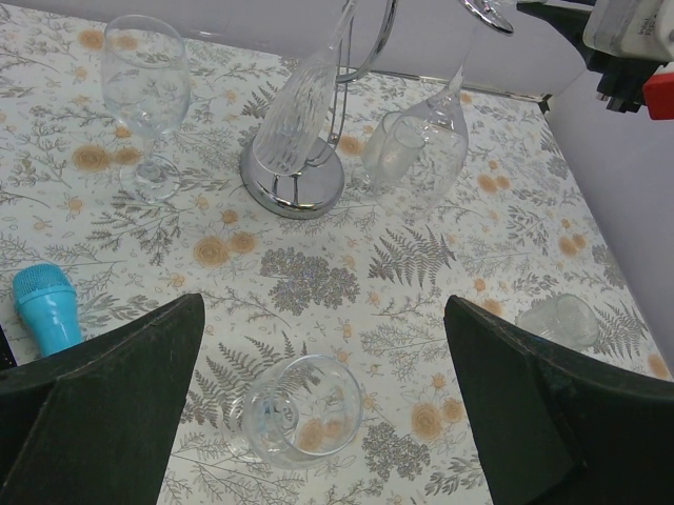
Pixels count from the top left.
Camera view: the floral cloth at (352, 284) left or right of the gripper? Format: JSON
=> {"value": "right"}
In the direction the gripper is pointing, how far off is the floral cloth at (352, 284), in millimetres? Format: JSON
=> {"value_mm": 234}
